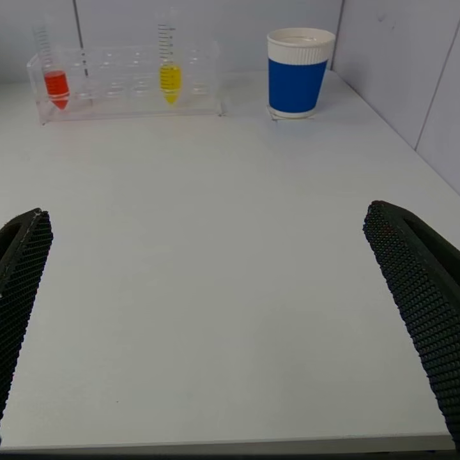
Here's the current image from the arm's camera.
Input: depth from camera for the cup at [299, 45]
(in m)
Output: Its depth is about 0.458 m.
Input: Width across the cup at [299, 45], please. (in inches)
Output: 2.5 in wide.
